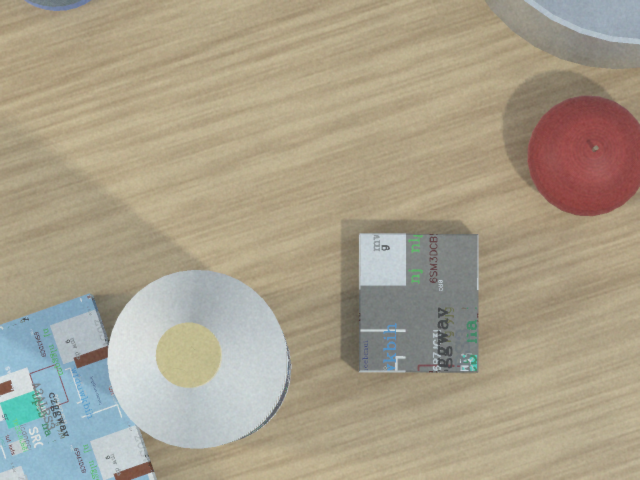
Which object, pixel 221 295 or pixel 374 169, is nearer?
pixel 221 295

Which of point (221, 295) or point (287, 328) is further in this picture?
point (287, 328)

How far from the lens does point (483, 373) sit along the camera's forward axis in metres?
1.421

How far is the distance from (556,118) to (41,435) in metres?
0.348

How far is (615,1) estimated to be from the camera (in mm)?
1433

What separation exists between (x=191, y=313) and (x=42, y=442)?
28.1 cm

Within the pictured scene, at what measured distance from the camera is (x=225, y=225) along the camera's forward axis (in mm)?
1427

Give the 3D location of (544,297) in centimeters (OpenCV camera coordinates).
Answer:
(13.2, 3.4, 142.4)

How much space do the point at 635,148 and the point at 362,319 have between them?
0.185 meters

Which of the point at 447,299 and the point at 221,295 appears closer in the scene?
the point at 221,295

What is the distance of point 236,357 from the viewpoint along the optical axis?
1146 millimetres

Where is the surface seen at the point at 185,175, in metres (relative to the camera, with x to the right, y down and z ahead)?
(-0.080, -0.038, 1.429)

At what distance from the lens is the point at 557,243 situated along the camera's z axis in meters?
1.426

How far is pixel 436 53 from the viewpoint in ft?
4.706

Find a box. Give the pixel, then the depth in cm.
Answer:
(418, 303), 139.8 cm

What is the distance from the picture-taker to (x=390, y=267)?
4.591 feet

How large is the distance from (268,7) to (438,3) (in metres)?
0.101

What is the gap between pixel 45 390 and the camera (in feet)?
4.588
